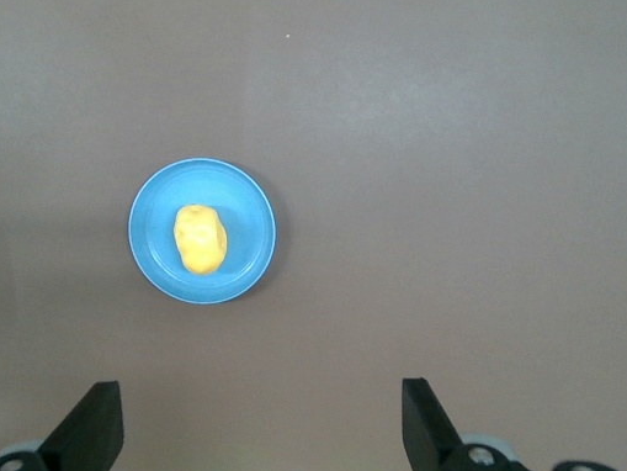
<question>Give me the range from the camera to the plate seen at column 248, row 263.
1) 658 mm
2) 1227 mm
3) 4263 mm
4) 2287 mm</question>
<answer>1</answer>
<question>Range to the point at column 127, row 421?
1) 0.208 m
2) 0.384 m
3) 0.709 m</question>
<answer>3</answer>
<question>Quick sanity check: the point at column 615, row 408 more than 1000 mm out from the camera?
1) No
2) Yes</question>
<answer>1</answer>
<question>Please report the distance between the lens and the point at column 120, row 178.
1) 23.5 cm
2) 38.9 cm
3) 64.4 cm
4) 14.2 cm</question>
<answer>3</answer>
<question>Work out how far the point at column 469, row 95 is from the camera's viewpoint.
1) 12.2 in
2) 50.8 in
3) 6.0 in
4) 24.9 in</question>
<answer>4</answer>
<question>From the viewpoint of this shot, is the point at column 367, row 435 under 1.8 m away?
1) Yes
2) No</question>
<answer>1</answer>
